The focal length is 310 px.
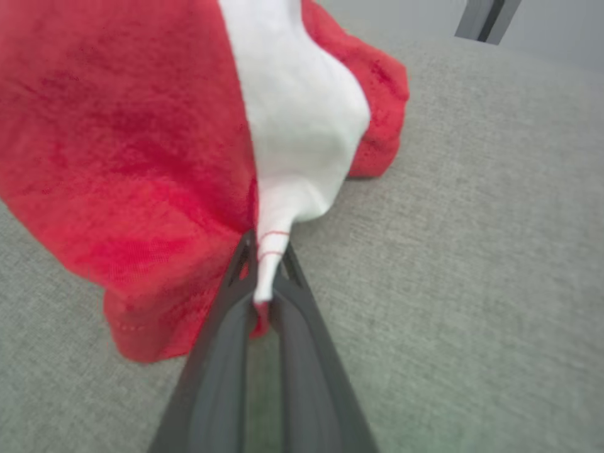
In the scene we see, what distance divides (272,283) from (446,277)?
63 mm

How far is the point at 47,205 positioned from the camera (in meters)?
0.080

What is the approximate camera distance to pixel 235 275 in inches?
3.24

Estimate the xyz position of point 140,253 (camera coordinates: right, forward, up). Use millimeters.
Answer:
(-46, 83, -8)

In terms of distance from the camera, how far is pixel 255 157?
82mm

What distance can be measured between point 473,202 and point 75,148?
140 millimetres

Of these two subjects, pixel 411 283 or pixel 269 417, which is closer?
pixel 269 417

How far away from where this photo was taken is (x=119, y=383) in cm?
8.4

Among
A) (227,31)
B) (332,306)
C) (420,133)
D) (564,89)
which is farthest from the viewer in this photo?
(564,89)

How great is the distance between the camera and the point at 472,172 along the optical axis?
0.453 feet

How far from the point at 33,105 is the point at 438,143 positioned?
15.5 cm

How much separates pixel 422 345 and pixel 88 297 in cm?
10.9

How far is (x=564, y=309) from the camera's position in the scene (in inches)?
4.08

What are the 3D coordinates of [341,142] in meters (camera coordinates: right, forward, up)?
(0.010, 0.084, 0.023)

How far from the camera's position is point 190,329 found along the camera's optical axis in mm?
89

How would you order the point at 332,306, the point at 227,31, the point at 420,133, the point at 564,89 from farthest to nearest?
the point at 564,89
the point at 420,133
the point at 332,306
the point at 227,31

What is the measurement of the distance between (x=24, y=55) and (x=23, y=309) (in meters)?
0.082

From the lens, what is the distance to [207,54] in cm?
6.9

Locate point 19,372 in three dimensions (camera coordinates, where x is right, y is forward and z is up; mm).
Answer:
(-88, 84, -46)

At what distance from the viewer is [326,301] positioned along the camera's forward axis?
10.0cm

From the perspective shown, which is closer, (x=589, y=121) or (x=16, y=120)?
(x=16, y=120)

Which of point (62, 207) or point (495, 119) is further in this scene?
point (495, 119)

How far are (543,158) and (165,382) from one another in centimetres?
17.7
